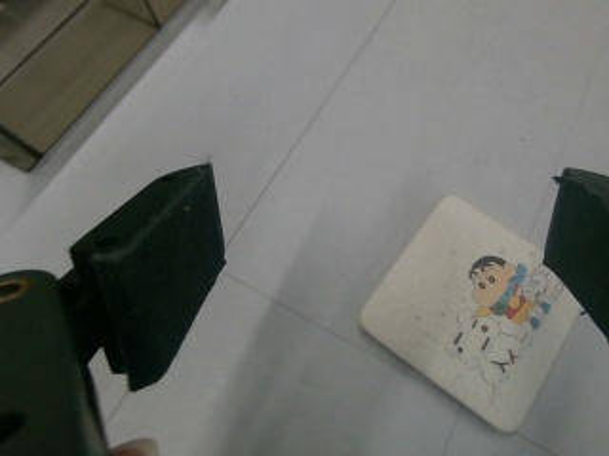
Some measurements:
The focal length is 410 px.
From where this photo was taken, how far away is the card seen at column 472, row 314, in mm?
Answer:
Roughly 136 mm from the viewpoint.
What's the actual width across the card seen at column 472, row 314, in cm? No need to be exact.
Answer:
6 cm
